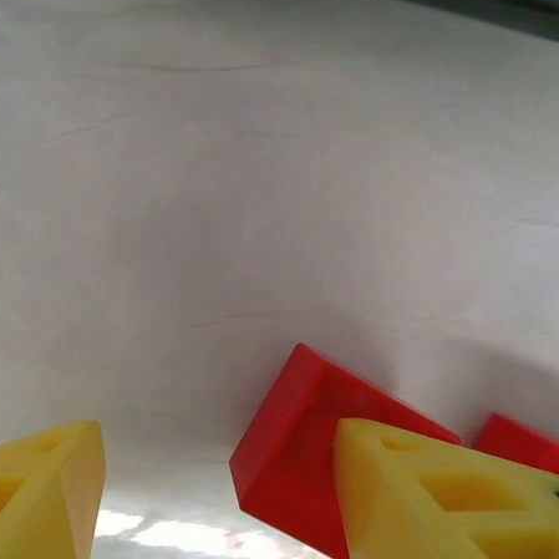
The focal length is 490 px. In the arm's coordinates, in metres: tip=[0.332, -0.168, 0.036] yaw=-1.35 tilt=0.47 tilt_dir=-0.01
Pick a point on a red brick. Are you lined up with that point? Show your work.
Red brick: pixel (301, 441)
Spot straight below the gripper: (207, 416)
Offset right in the image ≈ 0.014 m
Offset up in the image ≈ 0.003 m
Image right, in the arm's axes = (cos(yaw), sin(yaw)) = (cos(-1.35), sin(-1.35)) = (0.219, -0.976)
Image up, in the arm's axes = (-sin(yaw), cos(yaw)) = (0.976, 0.219)
Move = offset right × image right + offset up × image up = 0.014 × (0.219, -0.976) + 0.003 × (0.976, 0.219) = (0.006, -0.013) m
Target = tip + move = (0.332, -0.168) + (0.006, -0.013) = (0.338, -0.181) m
Length of the move = √(0.006² + (-0.013)²) = 0.014 m
Lined up (within 0.02 m)? 0.014 < 0.02, so yes
